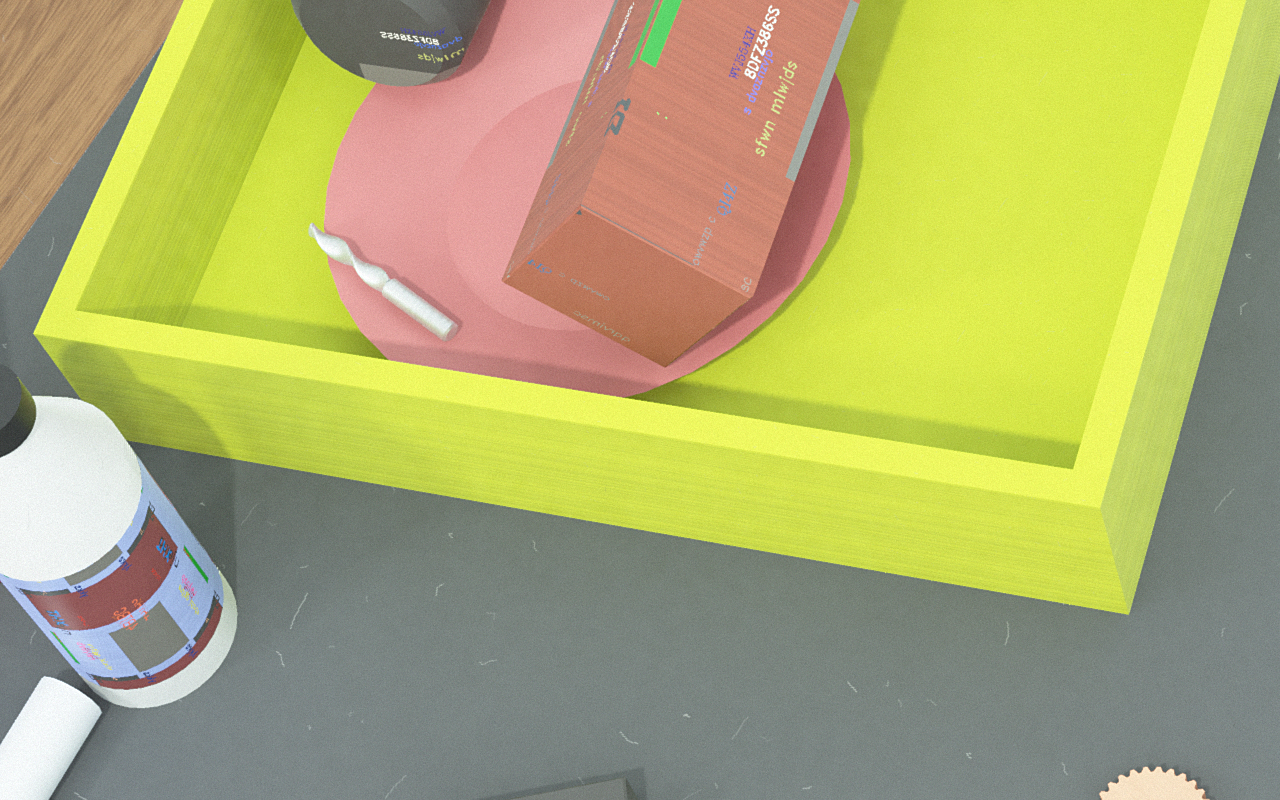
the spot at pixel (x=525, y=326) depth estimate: 4.3 feet.
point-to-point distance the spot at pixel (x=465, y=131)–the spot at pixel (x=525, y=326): 0.3 feet.
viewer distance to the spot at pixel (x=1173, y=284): 3.9 feet.
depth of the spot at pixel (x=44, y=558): 3.9 feet.
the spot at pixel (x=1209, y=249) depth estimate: 4.0 feet.
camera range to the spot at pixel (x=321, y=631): 4.2 feet.
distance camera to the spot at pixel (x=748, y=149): 4.0 feet.
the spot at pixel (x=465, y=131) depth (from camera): 4.5 feet.
